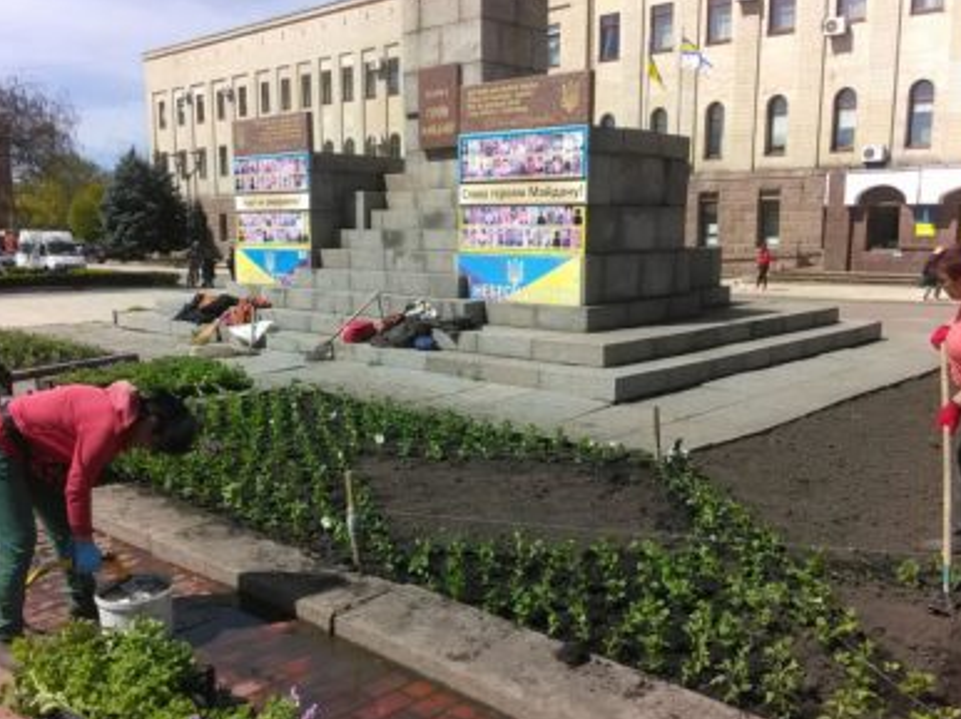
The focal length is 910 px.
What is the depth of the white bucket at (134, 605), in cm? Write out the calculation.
Endpoints: (95, 601), (173, 601)
Actual size ≈ 34.9 cm
Size in the image = 173 - 95 = 78 px
Depth = focal length × actual size / size in the image = 910 × 34.9 / 78 = 407.2 cm
